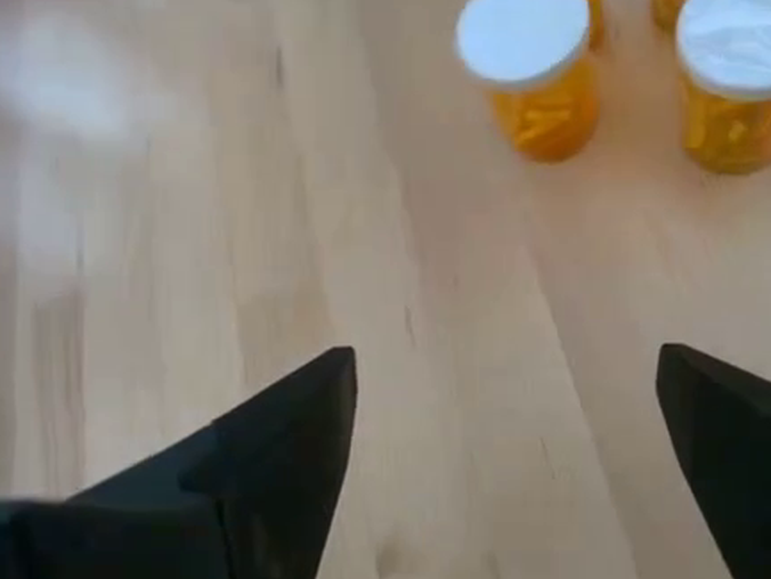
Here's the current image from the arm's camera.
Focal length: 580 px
Prompt: From the camera's own point of view, is the small bottle at [526, 20] toward its left or right?
Response: right

Prompt: If the white cap at [762, 16] tows the small bottle at [526, 20] behind it, which way is the pair heading in the image, right or left?
Response: right

Prompt: With the gripper at the image centre, which of its sides is less likely to bump the white cap at [762, 16], left or right?
Response: left

